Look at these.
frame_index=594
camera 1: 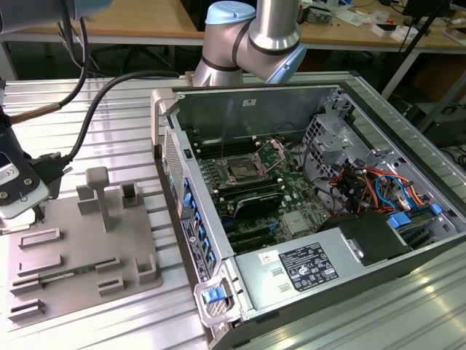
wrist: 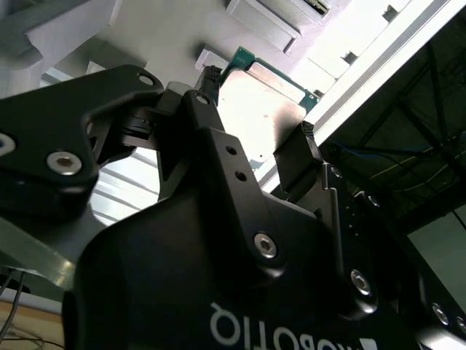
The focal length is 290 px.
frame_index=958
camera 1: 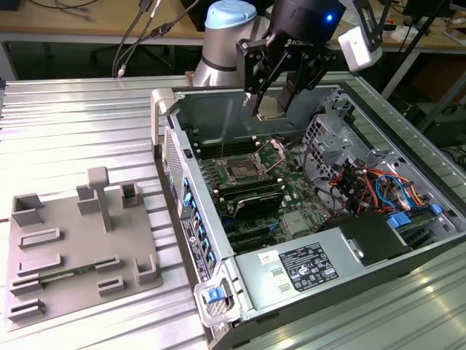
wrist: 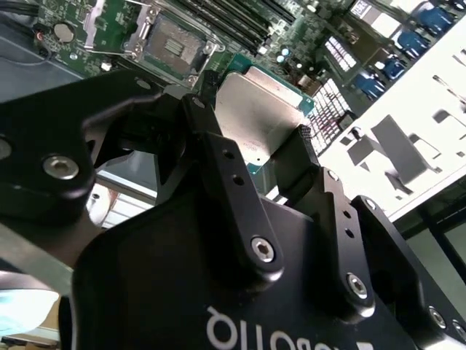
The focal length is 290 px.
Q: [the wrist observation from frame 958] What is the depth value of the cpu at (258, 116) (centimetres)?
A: 14.6 cm
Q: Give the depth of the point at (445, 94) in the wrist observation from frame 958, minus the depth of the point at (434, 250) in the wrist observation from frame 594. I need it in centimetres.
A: -75.4 cm
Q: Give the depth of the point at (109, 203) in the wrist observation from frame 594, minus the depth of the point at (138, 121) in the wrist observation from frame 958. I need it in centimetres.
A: 25.9 cm
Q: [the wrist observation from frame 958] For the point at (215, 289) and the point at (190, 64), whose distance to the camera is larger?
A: the point at (190, 64)
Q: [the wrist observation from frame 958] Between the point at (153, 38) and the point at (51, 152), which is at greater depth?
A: the point at (153, 38)
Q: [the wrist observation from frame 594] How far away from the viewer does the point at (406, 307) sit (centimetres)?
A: 9.5 cm
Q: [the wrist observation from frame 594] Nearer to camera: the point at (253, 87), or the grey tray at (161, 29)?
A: the point at (253, 87)
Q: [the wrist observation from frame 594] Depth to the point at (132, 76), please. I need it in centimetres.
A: 10.5 cm
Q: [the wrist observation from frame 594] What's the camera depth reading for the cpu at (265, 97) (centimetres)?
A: 14.7 cm
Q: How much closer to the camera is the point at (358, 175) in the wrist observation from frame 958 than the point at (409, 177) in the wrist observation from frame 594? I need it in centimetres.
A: 91.5 cm
